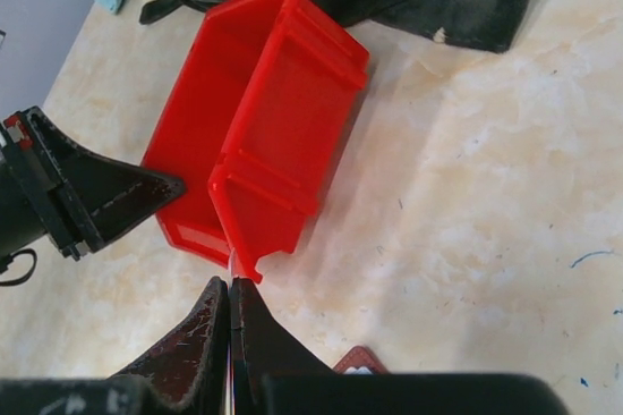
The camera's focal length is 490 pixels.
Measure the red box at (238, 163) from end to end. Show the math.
Physical size: about 18.4 cm
Opposite edges: (200, 254), (308, 0)
Size in pixels = sqrt((308 - 200)^2 + (254 - 0)^2) = 276 px
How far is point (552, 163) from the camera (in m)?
0.258
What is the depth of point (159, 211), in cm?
36.6
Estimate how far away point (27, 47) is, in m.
0.709
